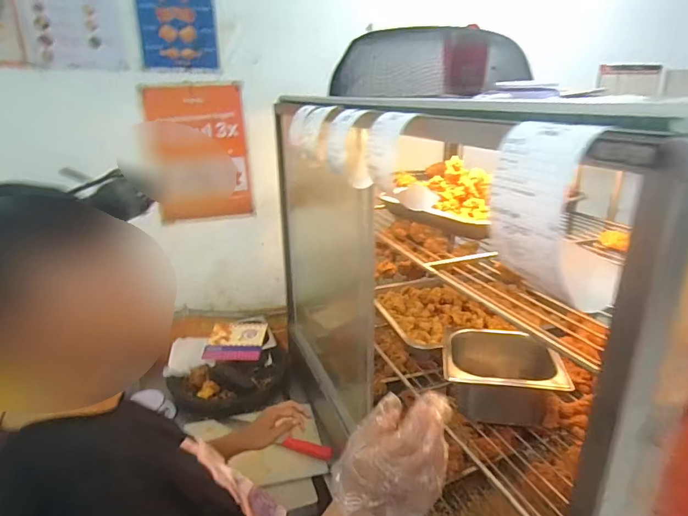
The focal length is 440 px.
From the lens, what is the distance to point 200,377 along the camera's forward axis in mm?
1235

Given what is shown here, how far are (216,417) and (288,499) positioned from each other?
0.297 m

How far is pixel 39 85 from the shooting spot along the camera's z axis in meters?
1.306

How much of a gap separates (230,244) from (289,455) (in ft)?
2.142

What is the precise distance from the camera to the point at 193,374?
124.2 centimetres

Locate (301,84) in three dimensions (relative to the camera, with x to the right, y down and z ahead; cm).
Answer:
(-13.1, -53.2, 135.4)

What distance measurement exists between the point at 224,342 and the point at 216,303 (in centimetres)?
16.2

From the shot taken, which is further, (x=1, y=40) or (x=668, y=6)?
(x=668, y=6)

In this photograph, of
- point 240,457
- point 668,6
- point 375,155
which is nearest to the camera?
point 375,155

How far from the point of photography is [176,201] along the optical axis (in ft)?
4.166

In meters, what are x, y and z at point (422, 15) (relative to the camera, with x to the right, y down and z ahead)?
(0.278, -0.865, 1.571)

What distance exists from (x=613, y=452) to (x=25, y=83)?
5.207 ft

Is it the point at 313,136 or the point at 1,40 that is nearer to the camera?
the point at 313,136

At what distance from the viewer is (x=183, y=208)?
4.223 feet

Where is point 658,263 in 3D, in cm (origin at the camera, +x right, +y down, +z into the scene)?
(20.6, 0.4, 28.9)

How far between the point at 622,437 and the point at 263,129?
1.197m

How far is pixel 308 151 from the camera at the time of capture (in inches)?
30.61

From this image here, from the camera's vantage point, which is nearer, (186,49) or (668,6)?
(186,49)

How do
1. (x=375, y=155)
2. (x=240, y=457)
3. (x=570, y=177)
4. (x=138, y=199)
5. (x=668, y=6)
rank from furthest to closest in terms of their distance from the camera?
(x=668, y=6), (x=240, y=457), (x=375, y=155), (x=138, y=199), (x=570, y=177)

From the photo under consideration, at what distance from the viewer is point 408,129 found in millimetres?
516

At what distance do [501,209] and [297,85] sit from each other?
3.702 feet

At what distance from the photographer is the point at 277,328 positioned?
4.814ft

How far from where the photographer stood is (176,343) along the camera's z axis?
4.457ft
